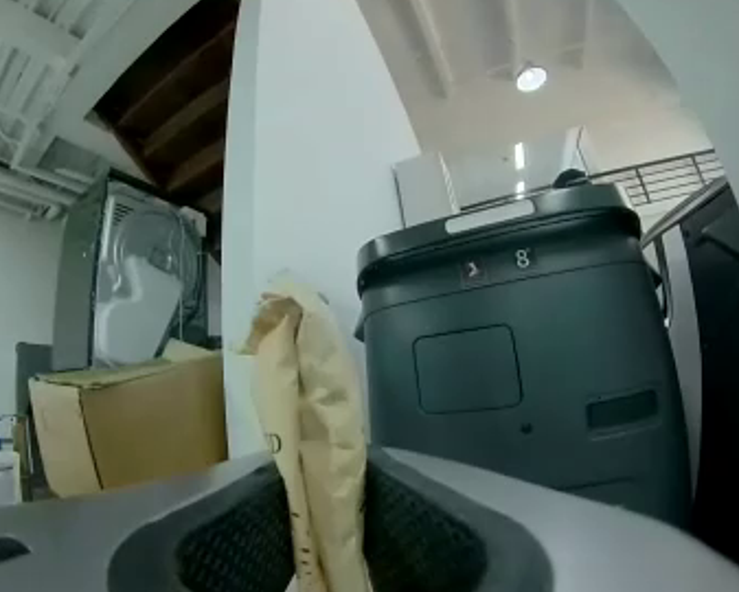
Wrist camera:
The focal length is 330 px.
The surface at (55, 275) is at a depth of 7.3 ft.
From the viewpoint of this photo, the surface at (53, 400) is 1.4 ft away.
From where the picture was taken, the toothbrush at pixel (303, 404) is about 0.3 ft away.
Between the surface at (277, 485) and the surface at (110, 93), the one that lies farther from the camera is the surface at (110, 93).
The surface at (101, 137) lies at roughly 5.4 ft from the camera.
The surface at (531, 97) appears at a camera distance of 15.8 ft.
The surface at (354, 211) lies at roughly 3.7 ft from the camera.
